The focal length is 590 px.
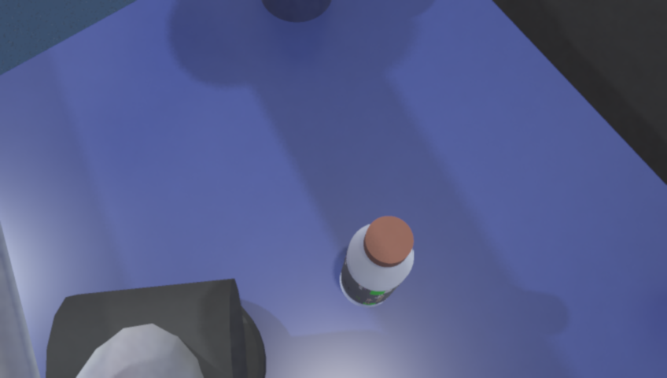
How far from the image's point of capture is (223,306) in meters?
0.344

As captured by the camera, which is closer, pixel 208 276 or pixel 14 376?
pixel 14 376

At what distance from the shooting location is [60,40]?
4.392ft

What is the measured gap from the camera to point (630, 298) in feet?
1.661

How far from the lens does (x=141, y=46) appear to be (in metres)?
0.563

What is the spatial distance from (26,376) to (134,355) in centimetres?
12.2

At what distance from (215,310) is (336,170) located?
22.0cm

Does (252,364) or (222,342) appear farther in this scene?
(252,364)

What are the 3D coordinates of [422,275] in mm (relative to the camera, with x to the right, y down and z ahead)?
(76, 73, 504)

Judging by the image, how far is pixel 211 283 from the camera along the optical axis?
0.365 metres

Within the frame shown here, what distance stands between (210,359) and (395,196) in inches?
9.79

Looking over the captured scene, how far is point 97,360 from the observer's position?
0.302m

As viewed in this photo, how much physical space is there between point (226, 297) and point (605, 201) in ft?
1.188

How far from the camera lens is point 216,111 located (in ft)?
1.787

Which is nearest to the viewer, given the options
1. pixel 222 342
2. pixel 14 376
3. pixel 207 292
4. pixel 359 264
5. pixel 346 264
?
pixel 14 376

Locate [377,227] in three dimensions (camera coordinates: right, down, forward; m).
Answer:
(0.028, 0.024, 0.368)

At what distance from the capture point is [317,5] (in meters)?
0.564
